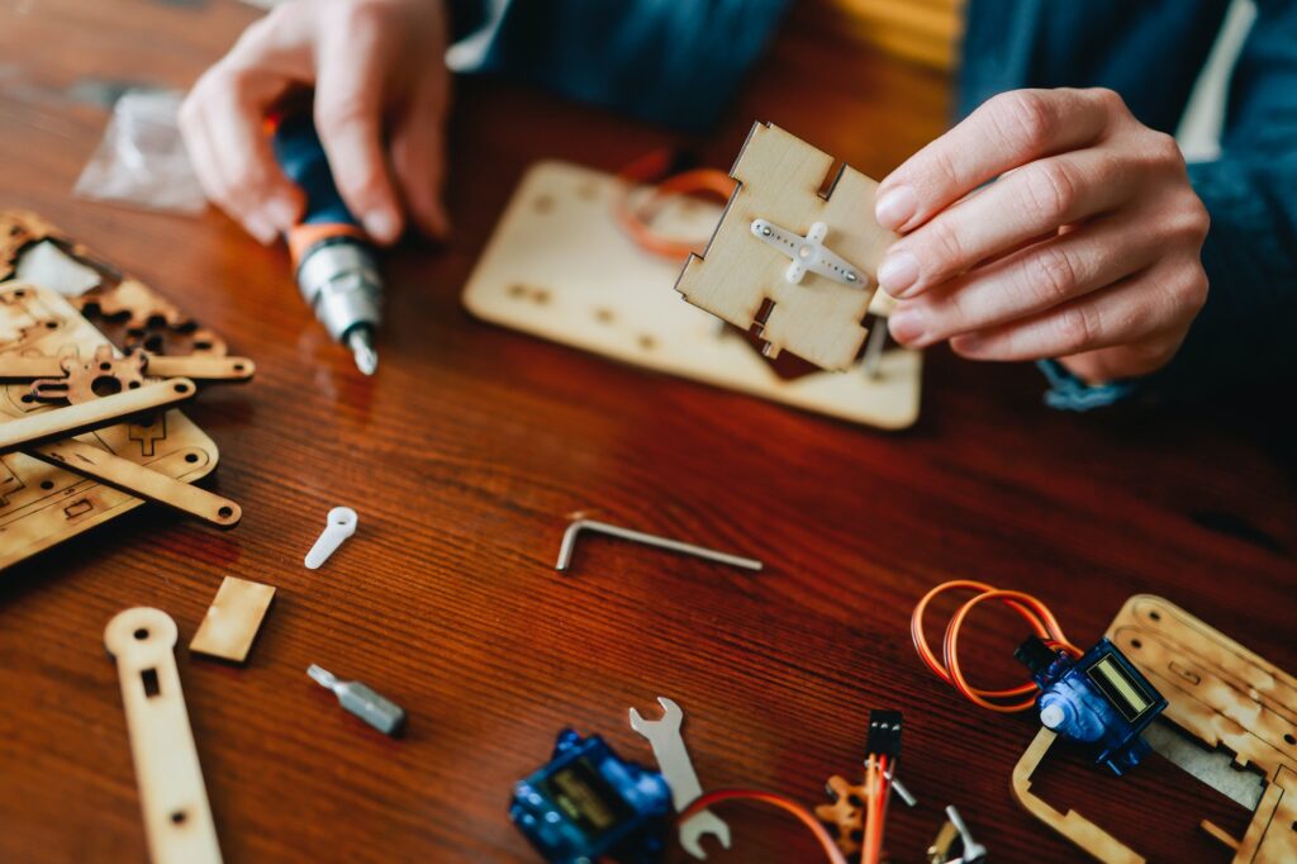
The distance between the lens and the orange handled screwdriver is 35.7 centimetres.
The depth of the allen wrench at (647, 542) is 32.7 centimetres.
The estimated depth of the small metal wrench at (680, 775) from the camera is 28.5 centimetres.
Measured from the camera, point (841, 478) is 35.4 centimetres away.
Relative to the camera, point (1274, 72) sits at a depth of 42.9 centimetres.
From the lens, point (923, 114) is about 47.1 centimetres away.
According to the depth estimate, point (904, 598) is 32.9 centimetres from the camera.
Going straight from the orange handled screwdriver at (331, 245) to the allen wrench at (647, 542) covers 13.2 centimetres.
